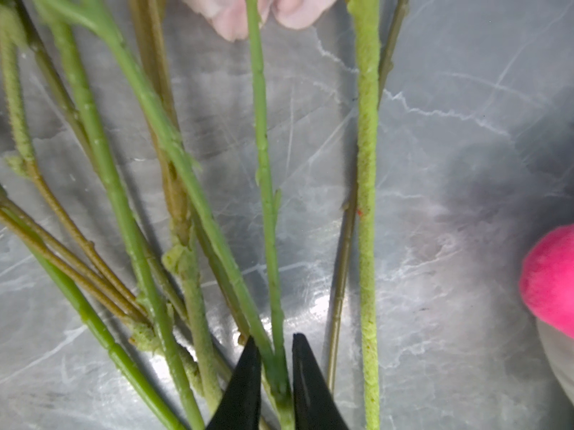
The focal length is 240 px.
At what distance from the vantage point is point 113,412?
11.5 centimetres

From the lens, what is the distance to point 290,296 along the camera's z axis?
11.6cm

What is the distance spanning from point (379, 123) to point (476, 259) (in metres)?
0.080

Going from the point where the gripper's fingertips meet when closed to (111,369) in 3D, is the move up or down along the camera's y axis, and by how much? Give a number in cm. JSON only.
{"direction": "down", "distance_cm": 2.1}

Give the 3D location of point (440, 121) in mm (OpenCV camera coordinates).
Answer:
(68, -39, 110)

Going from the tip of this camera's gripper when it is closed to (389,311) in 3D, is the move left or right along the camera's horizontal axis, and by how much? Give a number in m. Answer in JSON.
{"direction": "right", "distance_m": 0.056}

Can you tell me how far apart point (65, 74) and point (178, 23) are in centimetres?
4.8

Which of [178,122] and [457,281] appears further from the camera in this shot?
[457,281]

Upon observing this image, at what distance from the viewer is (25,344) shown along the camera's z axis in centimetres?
10.5

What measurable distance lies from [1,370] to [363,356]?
0.549 feet

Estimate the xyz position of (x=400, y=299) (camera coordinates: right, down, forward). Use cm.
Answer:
(5.5, 3.9, 12.2)

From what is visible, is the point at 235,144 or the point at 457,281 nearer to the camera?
the point at 235,144

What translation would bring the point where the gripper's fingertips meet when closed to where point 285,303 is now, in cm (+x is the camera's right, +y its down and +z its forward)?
(0.4, -0.9, 2.0)

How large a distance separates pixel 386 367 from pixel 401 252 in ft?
0.190

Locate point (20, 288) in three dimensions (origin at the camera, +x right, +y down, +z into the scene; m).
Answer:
(-0.116, 0.030, 0.100)

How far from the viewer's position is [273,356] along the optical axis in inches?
3.47

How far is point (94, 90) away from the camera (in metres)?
0.090

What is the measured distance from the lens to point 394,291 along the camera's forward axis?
4.78 inches

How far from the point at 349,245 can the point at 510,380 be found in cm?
11.8

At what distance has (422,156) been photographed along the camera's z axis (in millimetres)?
111

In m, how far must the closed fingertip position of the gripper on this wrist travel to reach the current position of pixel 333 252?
0.045

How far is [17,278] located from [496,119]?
0.221 m

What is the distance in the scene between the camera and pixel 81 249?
0.096 metres

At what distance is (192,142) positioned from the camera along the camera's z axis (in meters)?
0.098
